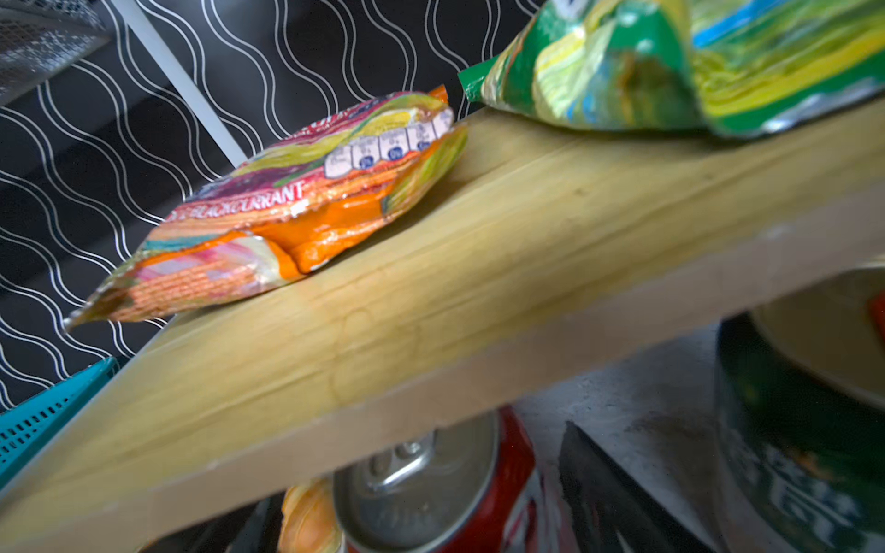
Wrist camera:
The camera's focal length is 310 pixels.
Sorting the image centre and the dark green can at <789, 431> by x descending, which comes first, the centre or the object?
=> the object
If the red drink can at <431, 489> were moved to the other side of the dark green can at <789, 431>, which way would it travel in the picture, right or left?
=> right
